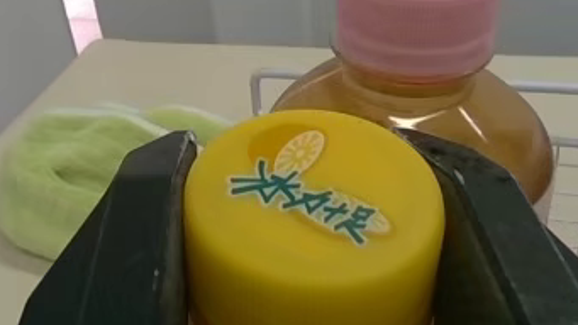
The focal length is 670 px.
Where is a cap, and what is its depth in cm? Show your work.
Pixel: (314, 212)
Edges: (187, 253), (439, 253)
Span in pixels = 439 - 187 = 252 px
Real span ≈ 2.7 cm
Distance = focal length × real span / span in pixels = 670 × 2.7 / 252 = 7.2 cm
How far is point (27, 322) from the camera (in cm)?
6.2
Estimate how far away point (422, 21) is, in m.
0.092
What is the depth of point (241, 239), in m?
0.071
